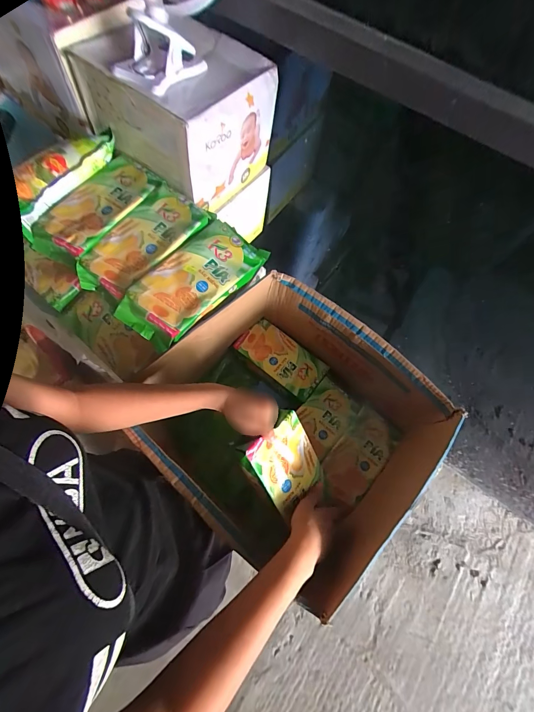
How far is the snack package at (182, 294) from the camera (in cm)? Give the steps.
Edge pixels: (133, 330), (244, 240)
True size ≈ 24.2 cm
Apparent size = √((244 − 133)² + (330 − 240)²) = 143 px
Focal length ≈ 310 px
Depth = focal length × true size / apparent size = 310 × 24.2 / 143 = 52.5 cm
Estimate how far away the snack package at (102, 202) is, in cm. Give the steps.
Edge pixels: (41, 253), (140, 163)
True size ≈ 23.2 cm
Apparent size = √((140 − 41)² + (253 − 163)²) = 134 px
Depth = focal length × true size / apparent size = 310 × 23.2 / 134 = 53.7 cm
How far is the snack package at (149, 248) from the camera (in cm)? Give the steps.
Edge pixels: (87, 290), (188, 200)
True size ≈ 23.0 cm
Apparent size = √((188 − 87)² + (290 − 200)²) = 135 px
Depth = focal length × true size / apparent size = 310 × 23.0 / 135 = 52.8 cm
